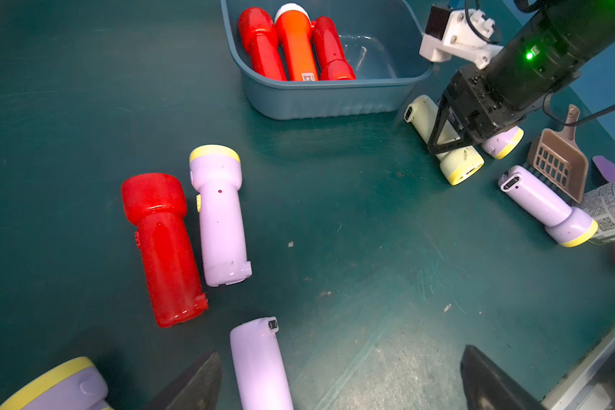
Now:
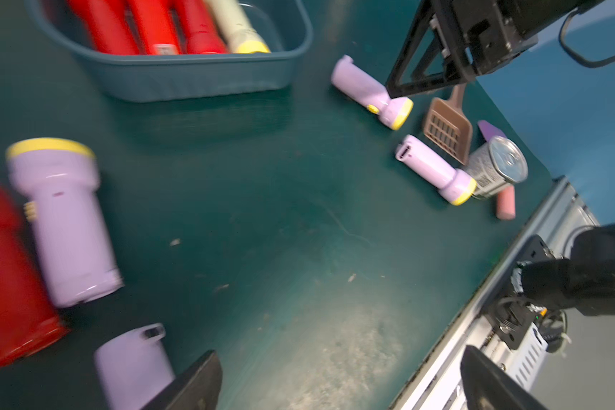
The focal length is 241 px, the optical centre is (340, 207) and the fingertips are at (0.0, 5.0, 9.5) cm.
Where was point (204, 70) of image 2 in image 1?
[338, 93]
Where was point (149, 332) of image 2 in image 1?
[271, 324]
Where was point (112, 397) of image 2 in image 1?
[241, 376]
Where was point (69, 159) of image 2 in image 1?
[229, 163]
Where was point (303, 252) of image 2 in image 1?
[399, 272]
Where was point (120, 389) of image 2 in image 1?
[247, 370]
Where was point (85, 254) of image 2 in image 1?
[231, 245]
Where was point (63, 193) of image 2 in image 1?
[222, 191]
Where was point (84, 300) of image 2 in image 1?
[224, 284]
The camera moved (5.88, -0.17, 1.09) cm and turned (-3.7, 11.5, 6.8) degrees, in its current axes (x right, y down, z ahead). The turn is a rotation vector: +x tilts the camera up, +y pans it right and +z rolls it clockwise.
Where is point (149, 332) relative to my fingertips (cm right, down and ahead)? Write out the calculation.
Match in image 1: (271, 324)
Lens distortion: small
Without the rotation = (271, 324) rotated by (3.7, -11.5, -6.8) degrees = (233, 324)
Disparity in x = 233 - 149 = 84 px
Pixels from centre = 233 - 340 = -107 px
Depth = (focal length * move right - pixels from centre * move ahead) / disparity = (241 * 5.88 - (-107) * 1.09) / 84 = (1417.08 - (-116.63)) / 84 = 1533.71 / 84 = 18.3 cm
Right of the camera ~ -14.6 cm
Down from the camera ~ 8.9 cm
From the fingertips = (right, down, depth) - fingertips = (-14.6, 8.9, 18.3) - (0.0, 5.0, 9.5) = (-14.6, 3.9, 8.8) cm
Between the fingers? no
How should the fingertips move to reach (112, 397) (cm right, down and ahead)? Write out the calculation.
Match in image 1: (241, 376)
Lens distortion: small
Without the rotation = (241, 376) rotated by (3.7, -11.5, -6.8) degrees = (207, 383)
Disparity in x = 207 - 112 = 95 px
Pixels from centre = 207 - 340 = -133 px
Depth = (focal length * move right - pixels from centre * move ahead) / disparity = (241 * 5.88 - (-133) * 1.09) / 95 = (1417.08 - (-144.97)) / 95 = 1562.05 / 95 = 16.4 cm
Right of the camera ~ -15.6 cm
Down from the camera ~ 12.2 cm
From the fingertips = (right, down, depth) - fingertips = (-15.6, 12.2, 16.4) - (0.0, 5.0, 9.5) = (-15.6, 7.2, 6.9) cm
Between the fingers? no
